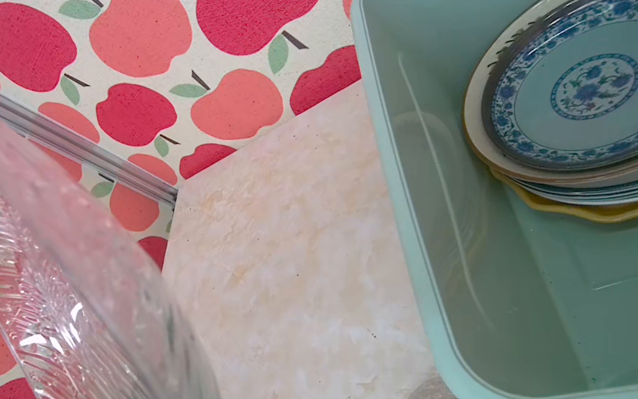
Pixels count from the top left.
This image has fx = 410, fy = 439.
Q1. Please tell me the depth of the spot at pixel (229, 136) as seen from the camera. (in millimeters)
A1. ~798 mm

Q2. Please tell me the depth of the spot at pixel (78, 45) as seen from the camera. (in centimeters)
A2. ~61.6 cm

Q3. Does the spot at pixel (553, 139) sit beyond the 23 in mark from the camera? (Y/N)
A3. N

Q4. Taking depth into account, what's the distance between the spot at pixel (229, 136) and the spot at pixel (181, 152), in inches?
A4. ~4.8 in

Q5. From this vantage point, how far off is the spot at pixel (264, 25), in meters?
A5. ~0.602 m

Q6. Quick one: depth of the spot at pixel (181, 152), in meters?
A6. ~0.838 m

